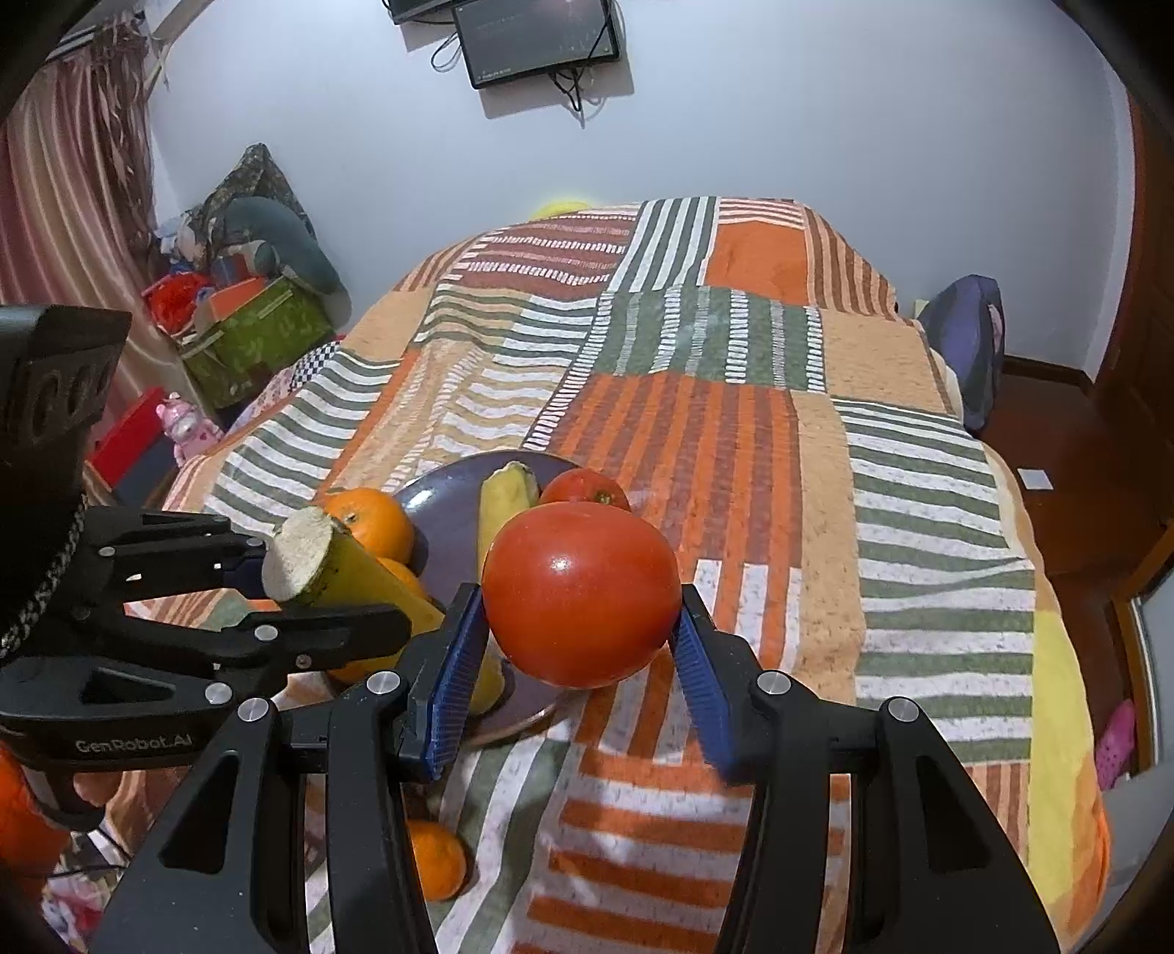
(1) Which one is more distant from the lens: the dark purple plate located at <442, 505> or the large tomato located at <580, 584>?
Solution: The dark purple plate lies farther out.
